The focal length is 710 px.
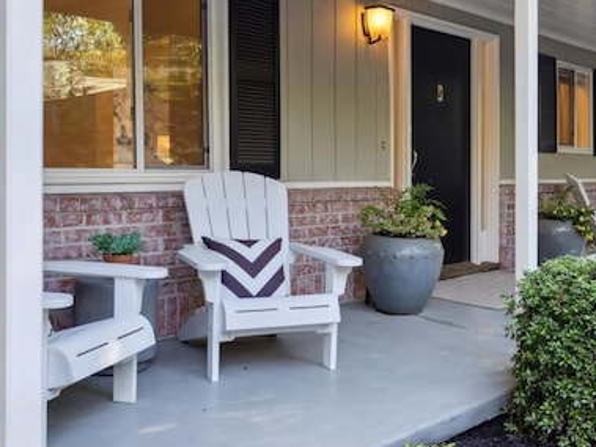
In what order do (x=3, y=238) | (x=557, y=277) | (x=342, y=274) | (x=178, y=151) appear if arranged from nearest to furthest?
(x=3, y=238)
(x=557, y=277)
(x=342, y=274)
(x=178, y=151)

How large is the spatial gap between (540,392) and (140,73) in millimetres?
2624

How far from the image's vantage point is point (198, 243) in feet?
12.3

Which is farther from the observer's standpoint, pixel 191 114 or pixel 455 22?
pixel 455 22

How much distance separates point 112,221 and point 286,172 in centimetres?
122

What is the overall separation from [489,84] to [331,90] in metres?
2.10

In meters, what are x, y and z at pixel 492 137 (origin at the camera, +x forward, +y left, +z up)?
(6.26, -1.77, 0.78)

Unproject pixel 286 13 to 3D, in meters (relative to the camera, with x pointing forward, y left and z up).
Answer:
(4.51, 0.07, 1.35)

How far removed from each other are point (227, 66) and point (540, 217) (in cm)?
342

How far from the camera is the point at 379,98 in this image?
521 cm

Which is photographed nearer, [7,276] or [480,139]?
[7,276]

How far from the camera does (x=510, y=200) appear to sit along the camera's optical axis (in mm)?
6405

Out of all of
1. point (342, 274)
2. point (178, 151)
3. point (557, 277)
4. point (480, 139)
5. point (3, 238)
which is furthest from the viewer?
point (480, 139)

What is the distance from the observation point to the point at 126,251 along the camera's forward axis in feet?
11.6

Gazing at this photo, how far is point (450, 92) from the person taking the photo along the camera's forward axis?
5.94 metres

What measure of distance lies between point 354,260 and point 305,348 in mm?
646

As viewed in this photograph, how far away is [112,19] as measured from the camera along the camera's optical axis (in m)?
3.88

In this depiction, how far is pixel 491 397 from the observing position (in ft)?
9.64

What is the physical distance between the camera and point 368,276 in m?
4.68

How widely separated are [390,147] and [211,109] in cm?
167

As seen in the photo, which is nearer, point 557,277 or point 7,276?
point 7,276

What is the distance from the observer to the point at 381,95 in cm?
522

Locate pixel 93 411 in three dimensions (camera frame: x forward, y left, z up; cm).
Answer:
(283, 78, -72)
